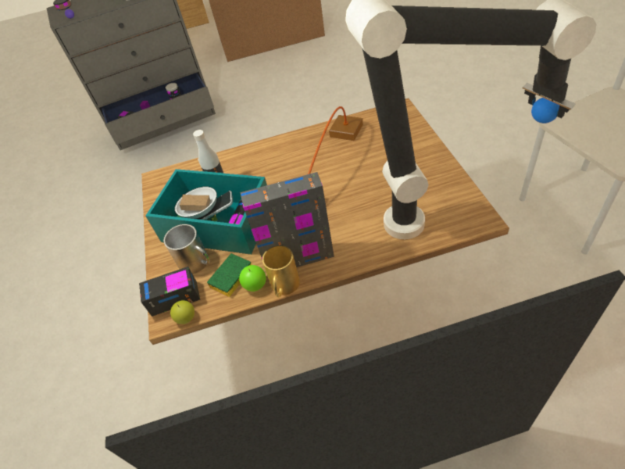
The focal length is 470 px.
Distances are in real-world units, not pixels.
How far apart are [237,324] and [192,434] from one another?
3.717ft

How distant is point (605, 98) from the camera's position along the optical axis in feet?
6.431

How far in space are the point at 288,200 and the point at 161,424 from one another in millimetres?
543

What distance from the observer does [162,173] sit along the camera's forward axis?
1.653 m

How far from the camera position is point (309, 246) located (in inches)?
49.22

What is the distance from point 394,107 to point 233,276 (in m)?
0.612

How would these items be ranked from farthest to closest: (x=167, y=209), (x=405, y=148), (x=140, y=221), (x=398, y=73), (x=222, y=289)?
1. (x=140, y=221)
2. (x=167, y=209)
3. (x=222, y=289)
4. (x=405, y=148)
5. (x=398, y=73)

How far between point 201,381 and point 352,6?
1511mm

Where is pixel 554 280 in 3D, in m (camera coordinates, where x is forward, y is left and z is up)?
(1.960, -1.009, -0.191)

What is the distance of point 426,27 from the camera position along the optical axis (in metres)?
0.879

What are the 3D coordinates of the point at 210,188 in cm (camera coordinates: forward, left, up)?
(141.2, 30.7, 13.7)

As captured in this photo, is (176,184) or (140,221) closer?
(176,184)

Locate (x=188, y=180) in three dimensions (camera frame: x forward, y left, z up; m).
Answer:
(1.476, 0.389, 0.171)

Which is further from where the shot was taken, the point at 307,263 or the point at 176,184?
the point at 176,184

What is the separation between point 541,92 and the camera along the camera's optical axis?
3.675 feet

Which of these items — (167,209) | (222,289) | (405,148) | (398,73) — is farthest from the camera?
(167,209)

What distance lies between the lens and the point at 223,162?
164.4 centimetres

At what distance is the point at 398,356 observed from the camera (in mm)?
895

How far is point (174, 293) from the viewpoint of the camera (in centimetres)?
122.3

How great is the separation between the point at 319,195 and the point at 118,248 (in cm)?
165.9

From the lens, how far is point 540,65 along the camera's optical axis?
3.401ft

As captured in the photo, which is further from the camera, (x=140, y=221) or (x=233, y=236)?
(x=140, y=221)

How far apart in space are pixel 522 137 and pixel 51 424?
2.614m
